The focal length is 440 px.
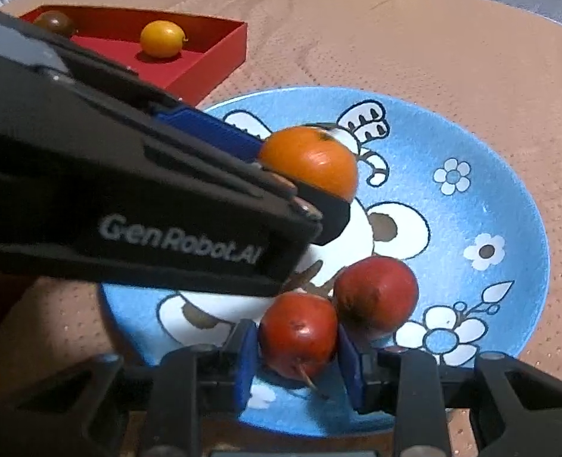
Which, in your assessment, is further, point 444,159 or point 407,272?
point 444,159

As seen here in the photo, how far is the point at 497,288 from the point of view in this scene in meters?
0.178

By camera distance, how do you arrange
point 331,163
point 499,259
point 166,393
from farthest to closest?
point 499,259
point 331,163
point 166,393

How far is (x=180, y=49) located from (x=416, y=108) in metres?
0.207

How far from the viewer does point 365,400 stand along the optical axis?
0.098 meters

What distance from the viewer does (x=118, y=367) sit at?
8.6 cm

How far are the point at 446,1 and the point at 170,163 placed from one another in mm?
505

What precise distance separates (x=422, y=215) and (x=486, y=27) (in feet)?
1.052

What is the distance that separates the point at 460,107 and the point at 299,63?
0.127 m

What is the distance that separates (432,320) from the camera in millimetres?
180

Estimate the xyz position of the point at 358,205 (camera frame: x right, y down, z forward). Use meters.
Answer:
(0.041, -0.012, 0.230)

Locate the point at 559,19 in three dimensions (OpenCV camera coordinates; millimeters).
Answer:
(405, -306, 501)

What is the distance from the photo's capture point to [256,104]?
0.832 ft

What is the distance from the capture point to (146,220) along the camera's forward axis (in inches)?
2.49

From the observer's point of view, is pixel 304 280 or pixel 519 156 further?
pixel 519 156

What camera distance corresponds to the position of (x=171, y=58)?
1.101 ft

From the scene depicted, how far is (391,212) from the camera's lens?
0.743ft

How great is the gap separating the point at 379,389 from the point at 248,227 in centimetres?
5.1

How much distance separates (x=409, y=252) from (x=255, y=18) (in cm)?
29.3

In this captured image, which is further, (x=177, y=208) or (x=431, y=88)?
(x=431, y=88)

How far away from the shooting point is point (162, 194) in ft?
0.205

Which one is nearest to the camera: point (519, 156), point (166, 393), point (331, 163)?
point (166, 393)

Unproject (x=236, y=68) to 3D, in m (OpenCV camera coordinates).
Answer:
(-0.035, -0.123, 0.326)
